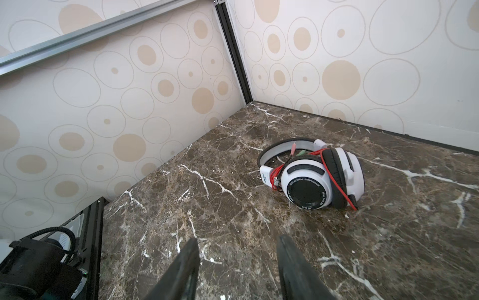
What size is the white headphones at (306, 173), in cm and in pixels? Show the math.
Actual size ~ 18.3 cm
Edges: (260, 173), (362, 174)
Apparent size = sqrt((362 - 260)**2 + (174 - 173)**2) = 102 px
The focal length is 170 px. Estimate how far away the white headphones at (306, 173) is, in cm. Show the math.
Distance from the camera = focal length * actual size / apparent size = 170 * 18.3 / 102 = 30.5 cm
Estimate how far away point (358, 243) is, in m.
0.27
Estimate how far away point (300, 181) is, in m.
0.30
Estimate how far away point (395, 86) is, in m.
0.38
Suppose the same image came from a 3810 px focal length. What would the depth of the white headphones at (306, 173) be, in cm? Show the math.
Distance from the camera = focal length * actual size / apparent size = 3810 * 18.3 / 102 = 683.6 cm
